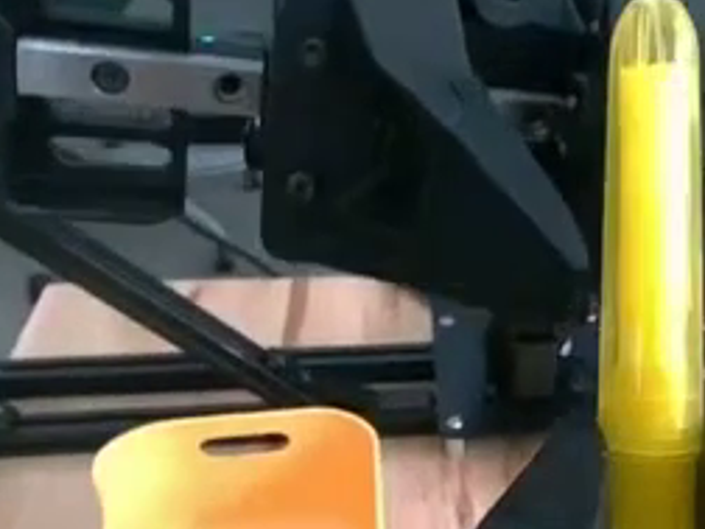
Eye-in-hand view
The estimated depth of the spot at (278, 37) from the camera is 16.4 centimeters.
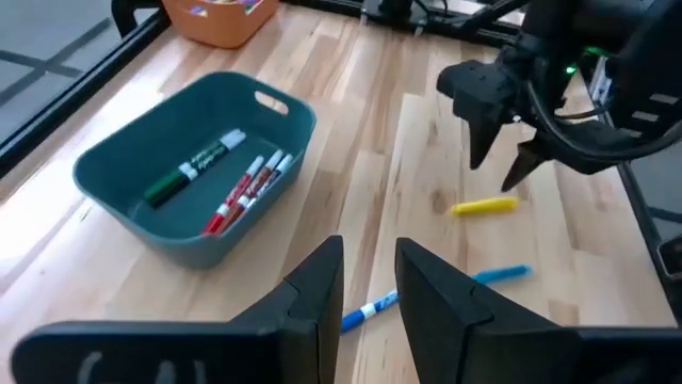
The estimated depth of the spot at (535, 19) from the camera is 28.5 centimeters.
